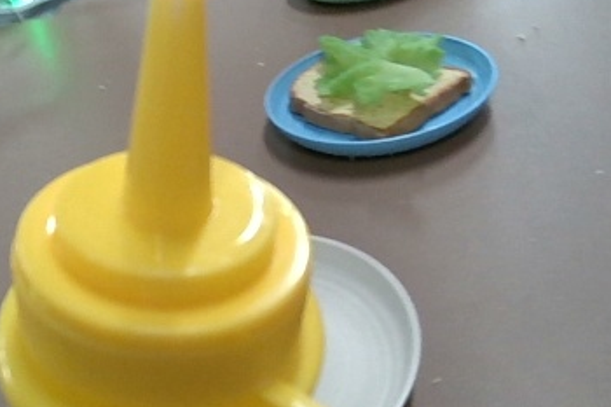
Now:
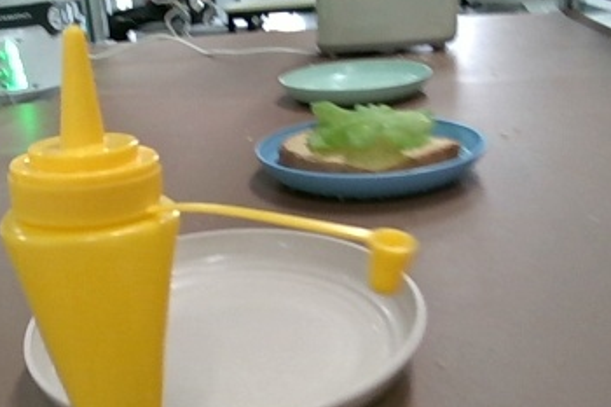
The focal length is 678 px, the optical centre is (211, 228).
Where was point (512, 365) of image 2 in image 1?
[500, 381]
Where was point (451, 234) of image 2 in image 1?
[457, 203]
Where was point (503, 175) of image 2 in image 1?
[516, 106]
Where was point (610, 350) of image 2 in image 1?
[591, 356]
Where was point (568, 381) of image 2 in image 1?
[548, 398]
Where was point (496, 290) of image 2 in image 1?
[495, 281]
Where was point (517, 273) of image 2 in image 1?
[516, 256]
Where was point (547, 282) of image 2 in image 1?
[543, 266]
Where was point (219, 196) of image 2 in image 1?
[235, 158]
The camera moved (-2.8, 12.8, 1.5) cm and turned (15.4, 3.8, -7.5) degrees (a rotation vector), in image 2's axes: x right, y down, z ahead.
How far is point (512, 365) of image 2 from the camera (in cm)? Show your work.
Same point in image 1: (500, 381)
Lens distortion: small
Corrected for the turn = (500, 381) rotated by (-15.4, -3.8, 7.5) degrees = (440, 621)
Parallax in y = 621 - 365 = 256 px
Pixels from centre = 621 - 228 = 393 px
Depth = (focal length * move down - pixels from centre * move ahead) / parallax = (678 * 12.8 - 393 * 1.5) / 256 = (8678.4 - 589.5) / 256 = 8088.9 / 256 = 31.6 cm
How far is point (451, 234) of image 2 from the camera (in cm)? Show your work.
Same point in image 1: (457, 203)
Lens distortion: small
Corrected for the turn = (457, 203) rotated by (-15.4, -3.8, 7.5) degrees = (403, 416)
Parallax in y = 416 - 234 = 182 px
Pixels from centre = 416 - 228 = 188 px
Depth = (focal length * move down - pixels from centre * move ahead) / parallax = (678 * 12.8 - 188 * 1.5) / 182 = (8678.4 - 282) / 182 = 8396.4 / 182 = 46.1 cm
